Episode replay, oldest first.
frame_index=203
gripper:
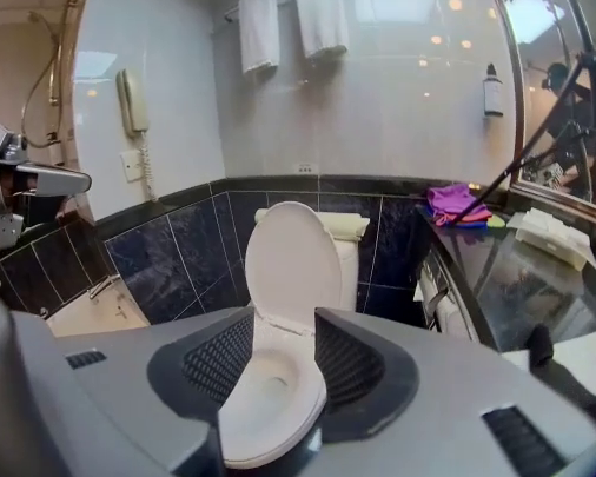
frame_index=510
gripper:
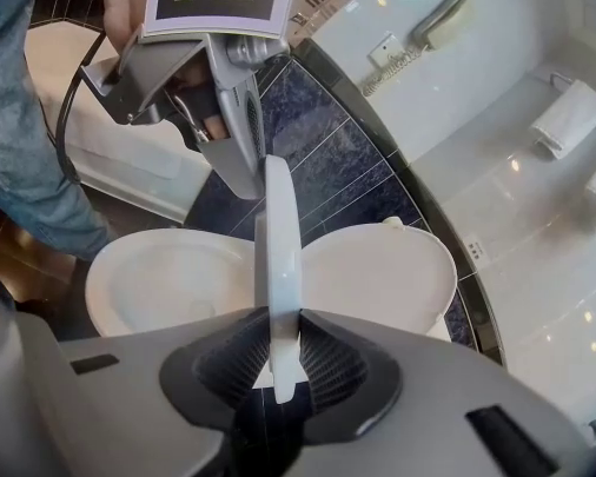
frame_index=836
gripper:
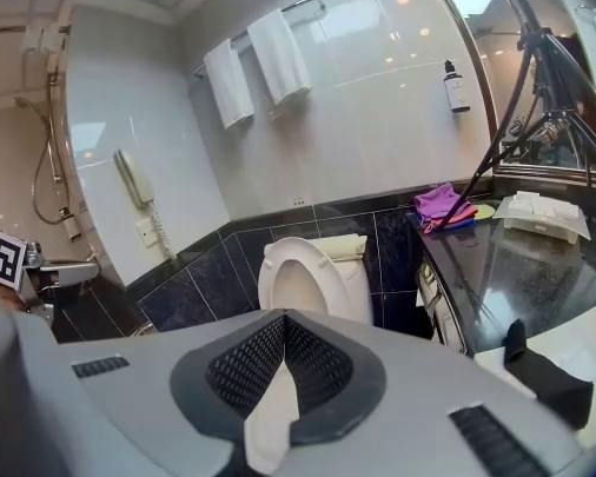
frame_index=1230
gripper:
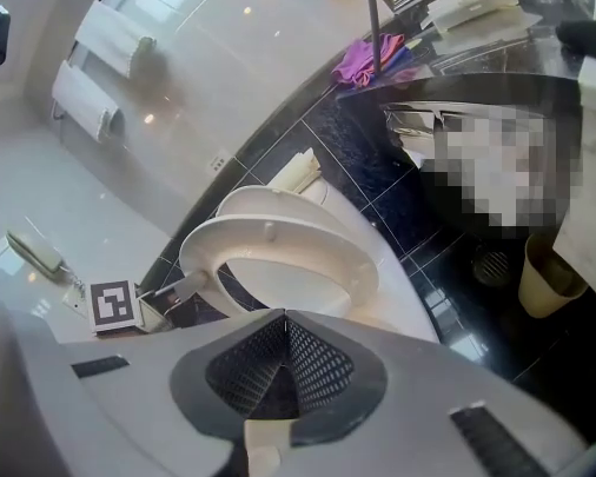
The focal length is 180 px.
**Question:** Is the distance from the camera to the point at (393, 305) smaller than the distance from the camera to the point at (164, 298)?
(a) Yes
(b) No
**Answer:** b

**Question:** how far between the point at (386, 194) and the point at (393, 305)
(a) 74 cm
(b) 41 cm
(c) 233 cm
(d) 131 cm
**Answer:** b

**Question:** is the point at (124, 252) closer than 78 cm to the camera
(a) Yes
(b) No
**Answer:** a

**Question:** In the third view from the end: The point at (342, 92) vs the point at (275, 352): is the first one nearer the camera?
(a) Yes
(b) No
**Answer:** b

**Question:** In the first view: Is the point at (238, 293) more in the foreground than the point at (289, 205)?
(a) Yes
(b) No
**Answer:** b

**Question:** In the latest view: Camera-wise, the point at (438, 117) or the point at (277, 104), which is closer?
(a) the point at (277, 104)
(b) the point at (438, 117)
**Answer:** b

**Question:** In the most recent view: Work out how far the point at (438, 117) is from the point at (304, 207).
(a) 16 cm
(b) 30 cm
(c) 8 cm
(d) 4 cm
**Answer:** b

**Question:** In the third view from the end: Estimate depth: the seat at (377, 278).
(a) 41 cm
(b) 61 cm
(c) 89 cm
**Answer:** a

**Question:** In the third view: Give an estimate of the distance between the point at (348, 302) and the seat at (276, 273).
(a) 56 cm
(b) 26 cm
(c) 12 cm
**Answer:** b

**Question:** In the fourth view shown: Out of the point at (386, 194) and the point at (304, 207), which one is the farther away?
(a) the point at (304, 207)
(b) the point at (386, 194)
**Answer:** b

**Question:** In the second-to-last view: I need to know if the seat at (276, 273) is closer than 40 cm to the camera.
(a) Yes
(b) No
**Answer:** b

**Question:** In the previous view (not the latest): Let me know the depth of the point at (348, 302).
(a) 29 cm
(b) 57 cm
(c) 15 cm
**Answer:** b

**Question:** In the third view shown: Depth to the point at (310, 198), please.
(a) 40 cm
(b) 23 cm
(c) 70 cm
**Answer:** c

